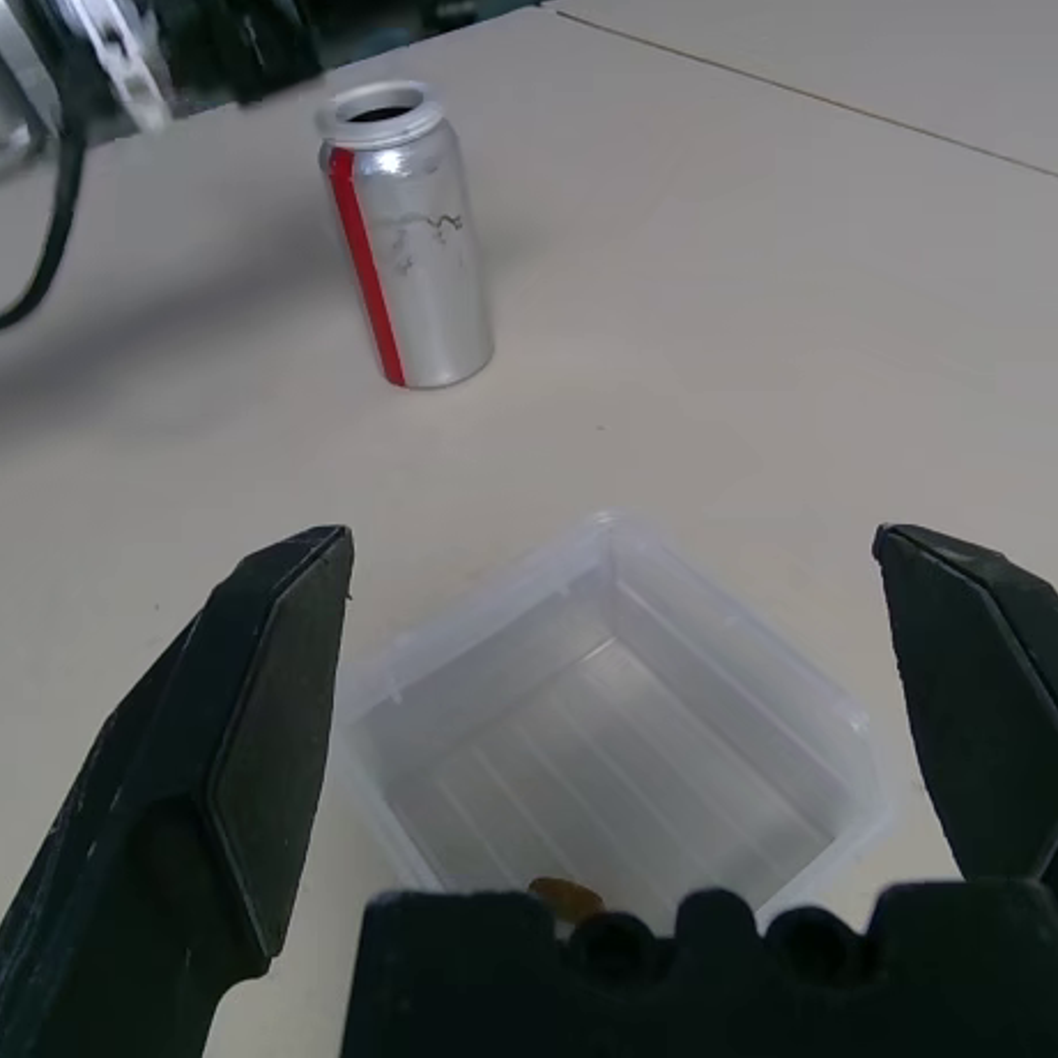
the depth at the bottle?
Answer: 0.351 m
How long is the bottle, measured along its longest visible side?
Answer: 0.125 m
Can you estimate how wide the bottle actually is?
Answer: 0.052 m
